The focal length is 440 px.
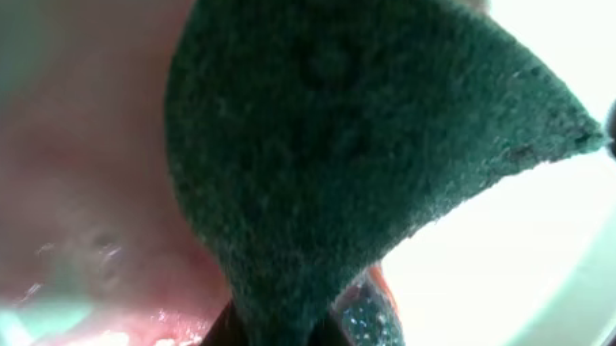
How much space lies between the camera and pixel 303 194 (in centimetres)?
8.3

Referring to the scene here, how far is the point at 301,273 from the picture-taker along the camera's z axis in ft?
0.265

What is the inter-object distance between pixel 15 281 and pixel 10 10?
5.5 cm

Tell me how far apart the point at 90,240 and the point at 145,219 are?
13 mm

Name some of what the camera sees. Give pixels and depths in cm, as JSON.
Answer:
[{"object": "red-smeared plate", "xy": [3, 121], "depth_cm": 7.8}, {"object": "green sponge", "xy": [354, 148], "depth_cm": 8.3}]

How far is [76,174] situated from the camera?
0.086 m

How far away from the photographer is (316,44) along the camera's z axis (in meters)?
0.077

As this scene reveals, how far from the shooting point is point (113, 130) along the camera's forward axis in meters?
0.085

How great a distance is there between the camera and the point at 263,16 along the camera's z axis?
7.6cm

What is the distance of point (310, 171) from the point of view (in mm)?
82

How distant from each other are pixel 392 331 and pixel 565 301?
10.2 cm

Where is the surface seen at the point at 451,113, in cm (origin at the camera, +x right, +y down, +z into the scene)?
(2.7, -1.1, 8.5)

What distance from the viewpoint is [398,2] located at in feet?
0.255

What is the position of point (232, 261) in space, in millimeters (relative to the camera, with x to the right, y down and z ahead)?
(-14, 16, 81)
